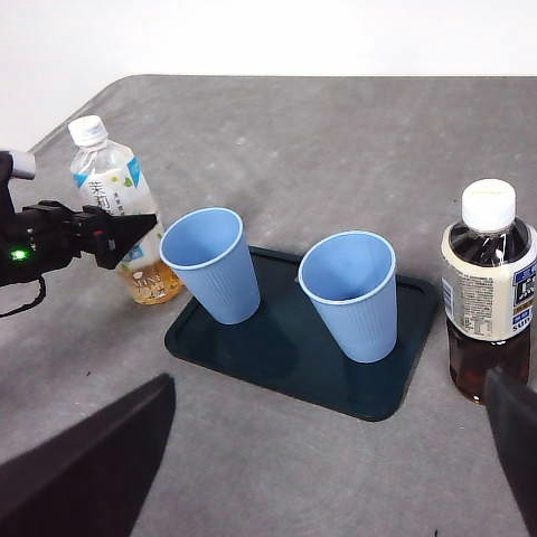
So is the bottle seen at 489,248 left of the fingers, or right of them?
From what I can see, right.
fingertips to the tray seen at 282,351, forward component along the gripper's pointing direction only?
That'd be 33.0cm.
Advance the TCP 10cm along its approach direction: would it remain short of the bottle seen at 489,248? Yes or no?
yes
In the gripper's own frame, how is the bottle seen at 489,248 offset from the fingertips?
Move the gripper 9.7cm right, 3.0cm down and 18.9cm forward.
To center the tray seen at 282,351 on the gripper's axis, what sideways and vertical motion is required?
To line the gripper up with the tray seen at 282,351 in its own frame, it should move 4.7cm left and 18.7cm down.
